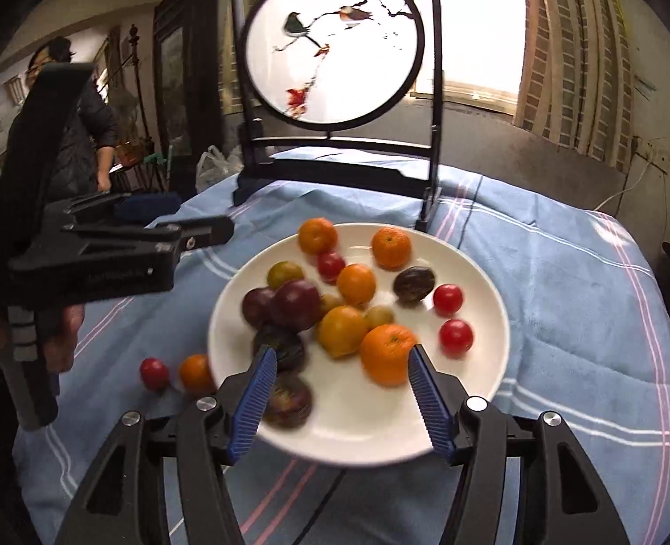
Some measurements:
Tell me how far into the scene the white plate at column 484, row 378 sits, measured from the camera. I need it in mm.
165mm
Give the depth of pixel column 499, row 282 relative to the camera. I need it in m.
0.275m
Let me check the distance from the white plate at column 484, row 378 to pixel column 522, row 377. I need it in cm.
5.8cm
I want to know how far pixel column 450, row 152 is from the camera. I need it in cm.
92.0cm
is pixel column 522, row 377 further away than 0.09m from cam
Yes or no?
Yes
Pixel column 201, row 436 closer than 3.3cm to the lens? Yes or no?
No
